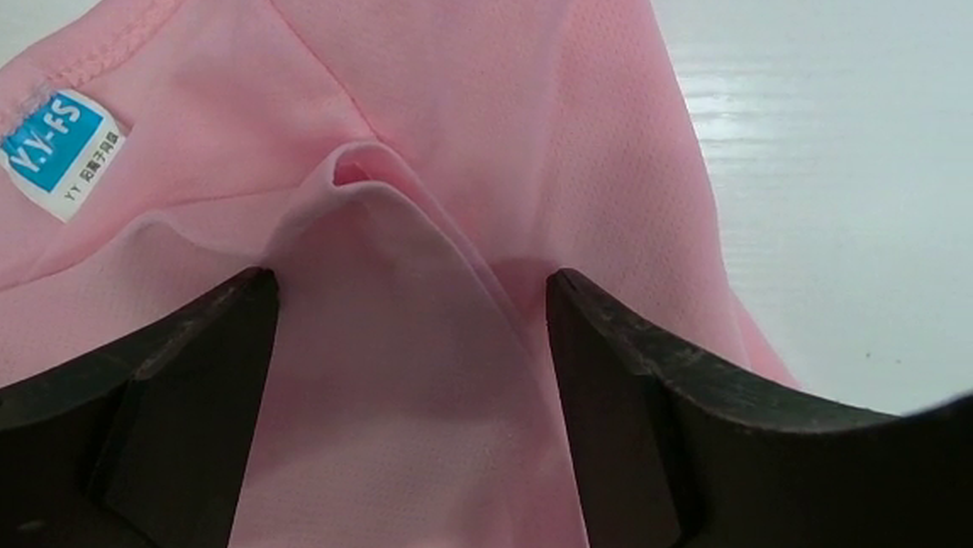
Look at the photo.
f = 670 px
the small white neck label sideways correction:
0.073 m left
the cloth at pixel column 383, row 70 sideways correction:
0.004 m left
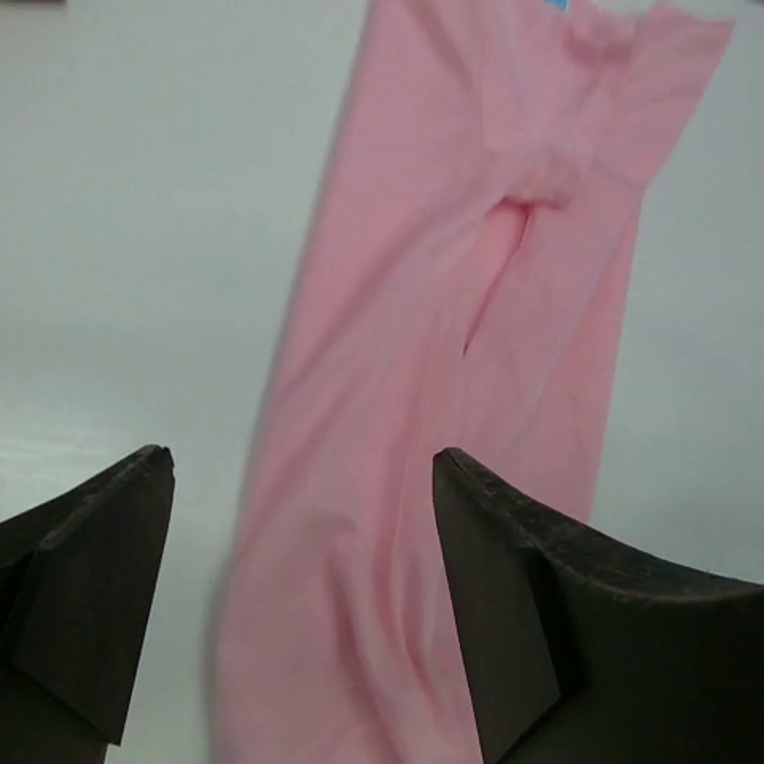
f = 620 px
the cloth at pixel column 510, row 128 sideways correction:
0.120 m right
